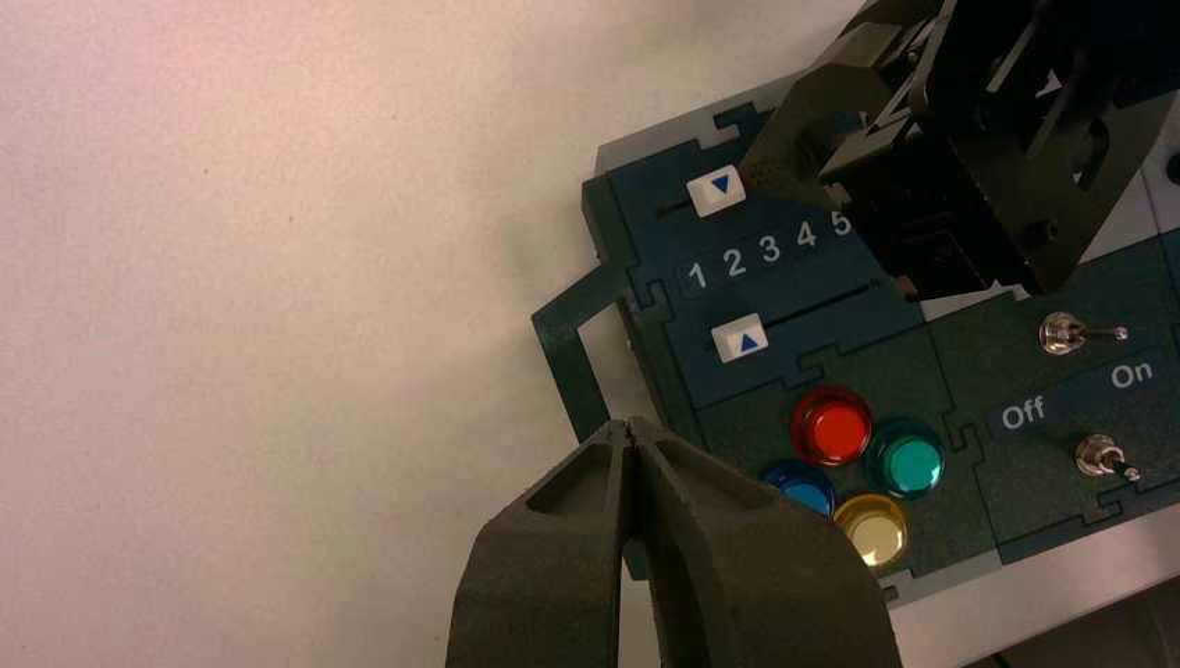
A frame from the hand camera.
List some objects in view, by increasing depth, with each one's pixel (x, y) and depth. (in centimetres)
1. red push button: [830, 426]; 23.3 cm
2. green push button: [907, 458]; 23.5 cm
3. metal toggle switch: [1059, 333]; 23.8 cm
4. yellow push button: [875, 525]; 23.8 cm
5. metal toggle switch: [1097, 455]; 23.9 cm
6. dark green control panel: [1054, 420]; 24.3 cm

